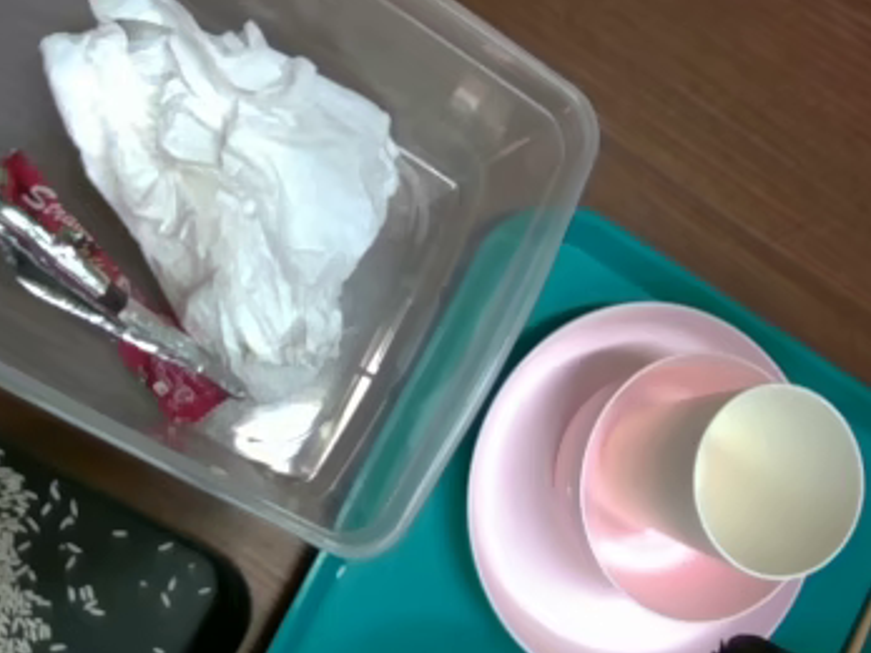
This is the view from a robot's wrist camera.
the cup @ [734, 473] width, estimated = 70 mm
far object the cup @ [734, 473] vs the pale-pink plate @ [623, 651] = the pale-pink plate
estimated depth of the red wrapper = 343 mm
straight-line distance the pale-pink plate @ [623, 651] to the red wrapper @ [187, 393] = 245 mm
